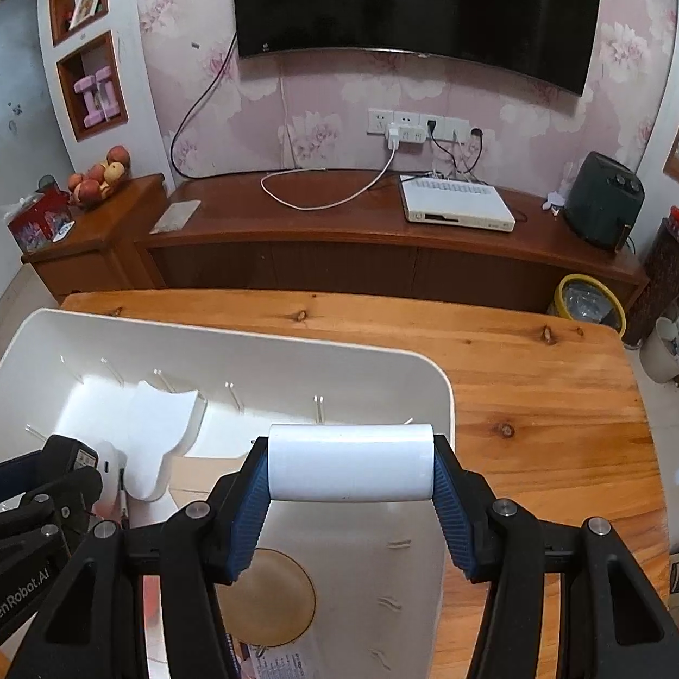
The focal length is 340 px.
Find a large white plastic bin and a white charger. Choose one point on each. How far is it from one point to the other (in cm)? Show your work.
Large white plastic bin: at (448, 402), depth ~ 14.4 cm
White charger: at (350, 462), depth ~ 9.7 cm
Offset across the image ~ 4.5 cm
Depth offset = 14.4 - 9.7 = 4.7 cm
Straight-line distance = sqrt(offset across the image**2 + depth offset**2) = sqrt(4.5**2 + 4.7**2) = 6.5 cm
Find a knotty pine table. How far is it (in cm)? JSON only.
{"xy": [538, 386], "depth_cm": 24.9}
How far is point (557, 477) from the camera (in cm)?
20.5
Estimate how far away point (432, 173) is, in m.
1.018
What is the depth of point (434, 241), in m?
0.832
